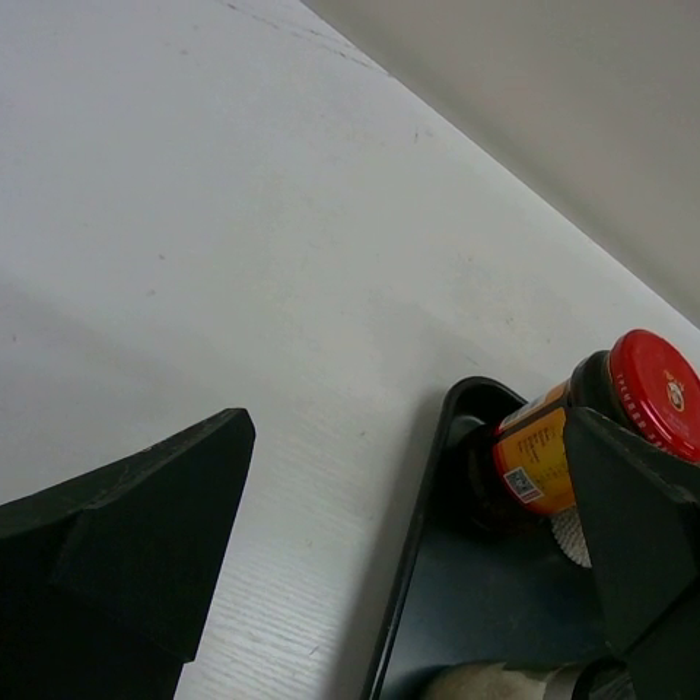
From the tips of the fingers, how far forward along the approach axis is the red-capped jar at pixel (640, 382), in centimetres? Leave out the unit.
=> 6.2
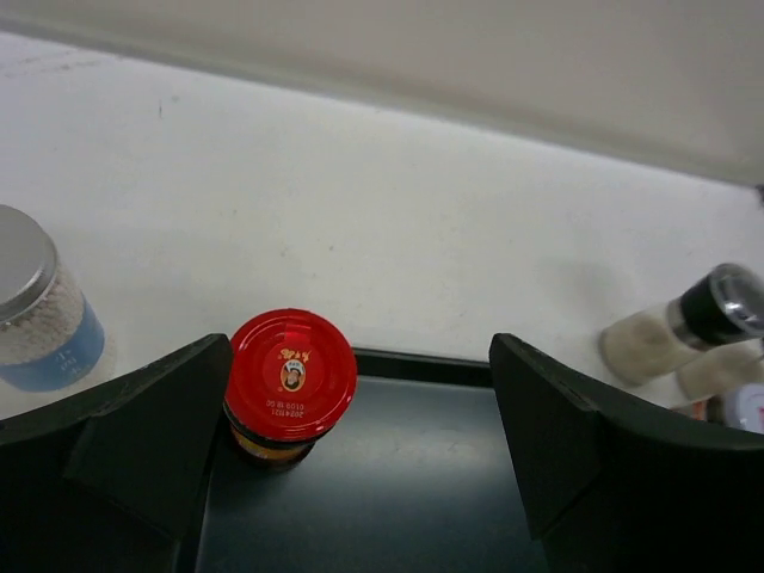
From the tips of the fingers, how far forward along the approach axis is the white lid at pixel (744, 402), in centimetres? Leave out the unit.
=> 7.6
